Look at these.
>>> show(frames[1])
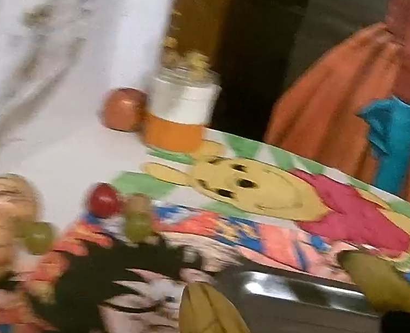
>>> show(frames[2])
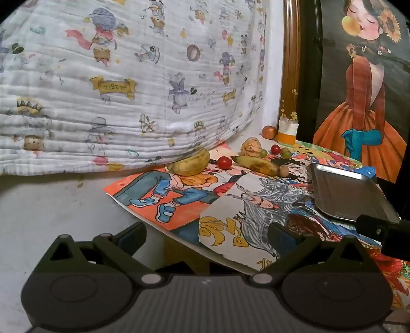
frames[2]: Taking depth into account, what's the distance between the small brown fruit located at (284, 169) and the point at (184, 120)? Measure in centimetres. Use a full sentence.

The actual distance between the small brown fruit located at (284, 169) and the point at (184, 120) is close to 24.0 centimetres.

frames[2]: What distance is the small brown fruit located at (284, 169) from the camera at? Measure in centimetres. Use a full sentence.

The small brown fruit located at (284, 169) is at a depth of 40.2 centimetres.

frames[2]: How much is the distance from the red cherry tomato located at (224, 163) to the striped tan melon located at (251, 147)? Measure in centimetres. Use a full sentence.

A string stretched from the red cherry tomato located at (224, 163) to the striped tan melon located at (251, 147) would measure 11.1 centimetres.

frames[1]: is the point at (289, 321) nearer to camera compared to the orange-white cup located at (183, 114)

Yep.

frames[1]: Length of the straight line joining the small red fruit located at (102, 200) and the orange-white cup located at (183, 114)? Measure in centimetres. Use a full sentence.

The Euclidean distance from the small red fruit located at (102, 200) to the orange-white cup located at (183, 114) measures 19.5 centimetres.

